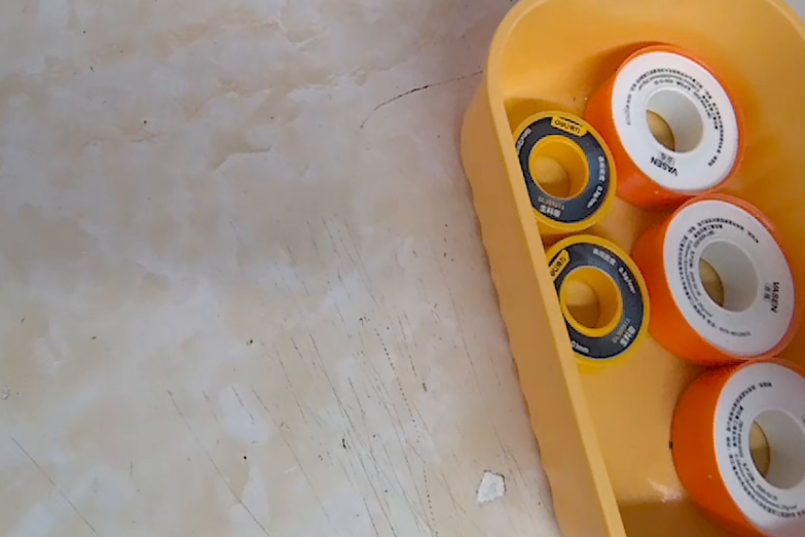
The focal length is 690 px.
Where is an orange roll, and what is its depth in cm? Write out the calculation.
Location: (665, 96)
Opposite edges: (635, 51), (694, 194)
Span in the image = sqrt((694 - 635)**2 + (194 - 51)**2) = 155 px
Real span ~ 6.8 cm
Depth = focal length * real span / span in the image = 690 * 6.8 / 155 = 30.3 cm
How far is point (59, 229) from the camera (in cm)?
28.1
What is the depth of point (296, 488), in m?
0.27
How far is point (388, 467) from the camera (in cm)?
28.1
